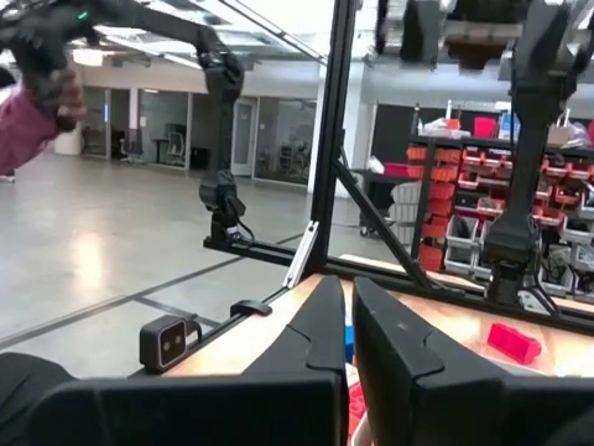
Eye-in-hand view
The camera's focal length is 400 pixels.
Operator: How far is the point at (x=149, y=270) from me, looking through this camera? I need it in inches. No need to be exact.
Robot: Around 115 inches.
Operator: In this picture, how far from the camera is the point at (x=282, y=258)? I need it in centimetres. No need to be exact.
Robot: Around 85 centimetres.
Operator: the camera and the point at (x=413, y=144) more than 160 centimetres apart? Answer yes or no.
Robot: Yes.
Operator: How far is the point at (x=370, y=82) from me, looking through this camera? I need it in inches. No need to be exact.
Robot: Around 177 inches.
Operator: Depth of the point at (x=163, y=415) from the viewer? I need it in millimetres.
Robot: Around 36 millimetres.
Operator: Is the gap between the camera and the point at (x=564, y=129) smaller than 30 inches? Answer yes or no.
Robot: No.
